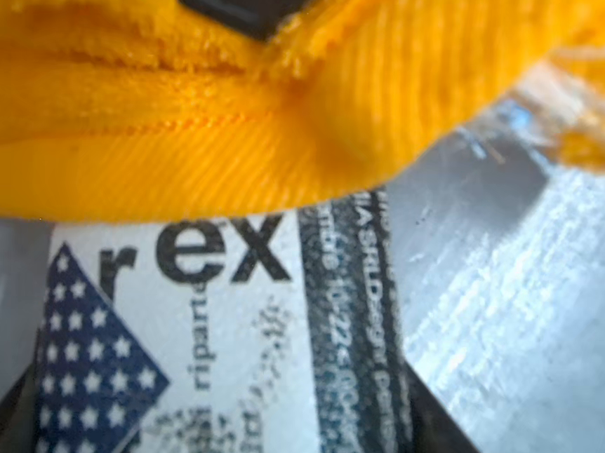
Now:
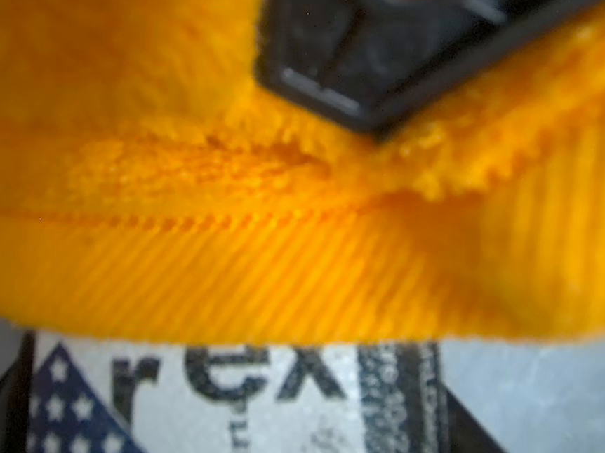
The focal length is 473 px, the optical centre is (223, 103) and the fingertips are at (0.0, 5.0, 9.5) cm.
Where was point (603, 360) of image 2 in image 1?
[580, 307]
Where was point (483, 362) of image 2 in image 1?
[458, 305]
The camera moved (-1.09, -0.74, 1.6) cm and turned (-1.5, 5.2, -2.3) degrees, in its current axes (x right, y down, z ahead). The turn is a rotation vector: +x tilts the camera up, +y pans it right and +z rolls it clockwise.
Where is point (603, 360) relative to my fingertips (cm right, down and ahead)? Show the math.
Match in image 1: (580, 307)
Lens distortion: small
With the camera's turn undone = (580, 307) rotated by (1.5, -5.2, 2.3) degrees = (506, 293)
Parallax in x = 506 − 603 = -97 px
Pixels from centre = 506 − 223 = 283 px
Depth = (focal length × move right − pixels from centre × move ahead) ÷ parallax = (473 × (-1.09) − 283 × 1.6) ÷ (-97) = (-515.57 − 452.8) ÷ (-97) = -968.37 ÷ (-97) = 10.0 cm
Right of the camera ≈ 8.1 cm
Down from the camera ≈ 5.1 cm
Offset = (right, down, depth) − fingertips = (8.1, 5.1, 10.0) − (0.0, 5.0, 9.5) = (8.1, 0.1, 0.5) cm
Between the fingers? no
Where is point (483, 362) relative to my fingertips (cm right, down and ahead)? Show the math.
Match in image 1: (458, 305)
Lens distortion: small
With the camera's turn undone = (458, 305) rotated by (1.5, -5.2, 2.3) degrees = (397, 291)
Parallax in x = 397 − 483 = -86 px
Pixels from centre = 397 − 223 = 174 px
Depth = (focal length × move right − pixels from centre × move ahead) ÷ parallax = (473 × (-1.09) − 174 × 1.6) ÷ (-86) = (-515.57 − 278.4) ÷ (-86) = -793.97 ÷ (-86) = 9.2 cm
Right of the camera ≈ 5.1 cm
Down from the camera ≈ 4.8 cm
Offset = (right, down, depth) − fingertips = (5.1, 4.8, 9.2) − (0.0, 5.0, 9.5) = (5.1, -0.2, -0.3) cm
Between the fingers? no
